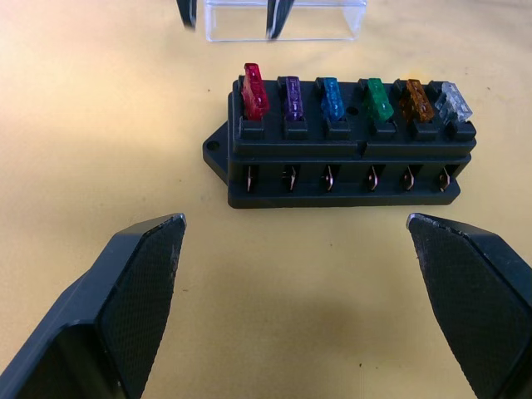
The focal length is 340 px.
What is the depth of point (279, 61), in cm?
19.6
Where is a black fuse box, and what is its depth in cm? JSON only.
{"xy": [357, 160], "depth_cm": 13.4}
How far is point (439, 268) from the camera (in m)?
0.09
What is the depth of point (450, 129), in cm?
13.5
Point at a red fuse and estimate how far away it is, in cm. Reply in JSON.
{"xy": [253, 93], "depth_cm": 13.1}
